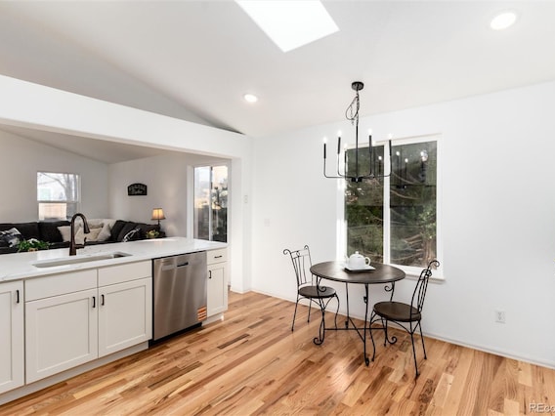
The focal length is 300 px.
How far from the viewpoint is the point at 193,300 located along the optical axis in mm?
3213

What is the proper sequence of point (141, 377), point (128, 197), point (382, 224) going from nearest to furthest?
point (141, 377), point (382, 224), point (128, 197)

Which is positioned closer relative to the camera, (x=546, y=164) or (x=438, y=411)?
(x=438, y=411)

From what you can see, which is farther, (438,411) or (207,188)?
(207,188)

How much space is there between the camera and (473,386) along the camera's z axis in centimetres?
228

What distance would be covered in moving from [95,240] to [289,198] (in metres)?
4.64

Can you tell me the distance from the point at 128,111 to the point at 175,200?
9.96 ft

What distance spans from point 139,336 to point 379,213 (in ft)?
9.28

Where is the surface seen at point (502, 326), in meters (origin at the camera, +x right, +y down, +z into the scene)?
(2.05, 1.08, 2.74)

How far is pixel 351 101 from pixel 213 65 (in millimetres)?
1524

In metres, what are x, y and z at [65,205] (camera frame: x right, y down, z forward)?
(-5.08, -0.06, 7.27)

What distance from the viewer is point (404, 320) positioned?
2.50 meters

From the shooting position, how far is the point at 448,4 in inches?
77.9

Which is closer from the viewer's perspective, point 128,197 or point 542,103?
point 542,103

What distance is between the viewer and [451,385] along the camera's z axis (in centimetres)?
230

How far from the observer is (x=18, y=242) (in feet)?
17.2

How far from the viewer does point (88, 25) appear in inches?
114

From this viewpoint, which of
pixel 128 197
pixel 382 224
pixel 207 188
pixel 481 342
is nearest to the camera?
pixel 481 342

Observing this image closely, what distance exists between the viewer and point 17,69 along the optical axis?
11.3ft

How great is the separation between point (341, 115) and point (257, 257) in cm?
243

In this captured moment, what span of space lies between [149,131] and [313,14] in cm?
208

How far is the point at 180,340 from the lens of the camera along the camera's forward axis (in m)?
3.07

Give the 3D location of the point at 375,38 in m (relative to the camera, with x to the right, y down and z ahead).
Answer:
(0.78, -1.34, 2.38)
